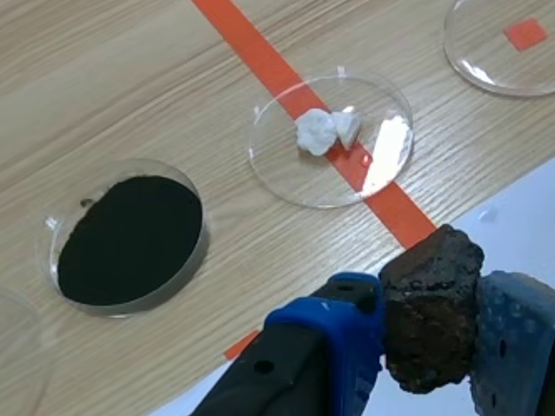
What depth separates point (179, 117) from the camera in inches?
15.64

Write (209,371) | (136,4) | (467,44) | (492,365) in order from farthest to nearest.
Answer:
(136,4)
(467,44)
(209,371)
(492,365)

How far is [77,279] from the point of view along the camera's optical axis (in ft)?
1.14

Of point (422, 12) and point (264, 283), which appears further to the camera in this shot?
point (422, 12)

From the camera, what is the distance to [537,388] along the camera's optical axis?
112mm

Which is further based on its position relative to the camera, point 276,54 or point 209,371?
point 276,54

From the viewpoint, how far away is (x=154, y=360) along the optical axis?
1.036 ft

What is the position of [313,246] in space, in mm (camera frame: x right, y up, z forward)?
(18, -20, 333)

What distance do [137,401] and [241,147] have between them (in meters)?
0.15

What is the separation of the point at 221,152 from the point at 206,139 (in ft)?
0.05

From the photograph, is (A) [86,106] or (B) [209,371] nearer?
(B) [209,371]

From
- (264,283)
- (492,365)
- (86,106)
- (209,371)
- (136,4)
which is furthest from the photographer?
(136,4)

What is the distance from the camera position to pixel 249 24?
1.410ft

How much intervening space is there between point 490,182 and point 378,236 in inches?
2.56

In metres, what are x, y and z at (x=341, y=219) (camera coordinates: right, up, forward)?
(0.033, -0.006, 0.338)

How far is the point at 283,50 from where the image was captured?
41.2 centimetres

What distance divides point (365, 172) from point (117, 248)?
135mm

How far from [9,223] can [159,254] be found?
0.307ft

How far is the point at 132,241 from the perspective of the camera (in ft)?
1.16

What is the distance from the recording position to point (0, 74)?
44.4 centimetres

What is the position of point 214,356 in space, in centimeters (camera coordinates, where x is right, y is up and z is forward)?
(-2.9, -7.0, 31.0)

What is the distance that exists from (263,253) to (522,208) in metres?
0.13

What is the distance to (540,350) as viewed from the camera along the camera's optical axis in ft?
0.36
